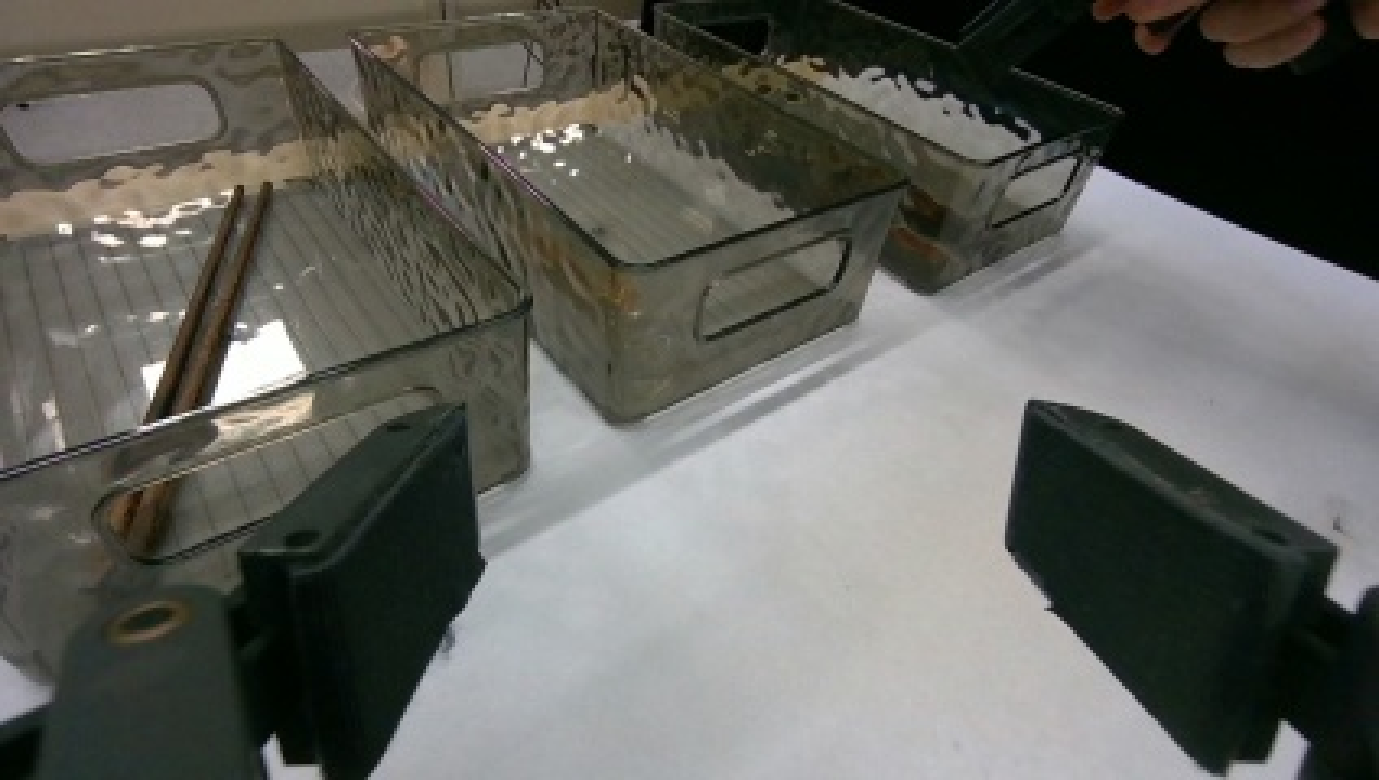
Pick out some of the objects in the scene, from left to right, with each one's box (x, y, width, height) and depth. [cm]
- clear gray plastic bin: [0, 42, 530, 637], 31.6 cm
- brown wooden chopstick: [111, 182, 162, 374], 27.0 cm
- clear gray plastic bin: [351, 10, 553, 412], 39.8 cm
- clear gray plastic bin: [654, 0, 468, 292], 33.8 cm

